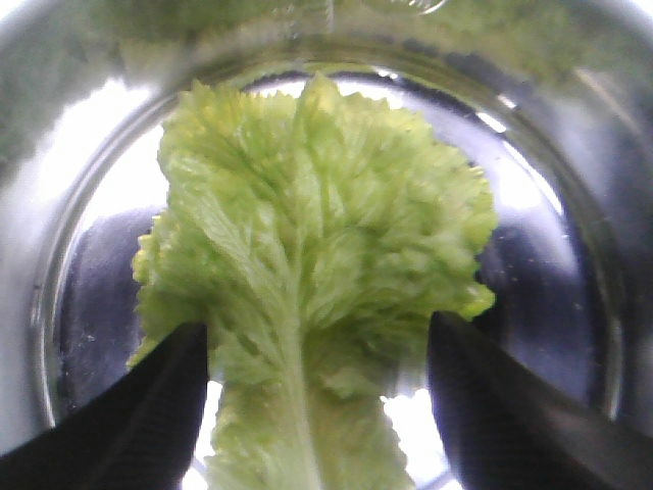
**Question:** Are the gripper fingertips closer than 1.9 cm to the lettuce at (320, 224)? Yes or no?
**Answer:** no

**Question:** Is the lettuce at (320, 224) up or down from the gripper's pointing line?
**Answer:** up

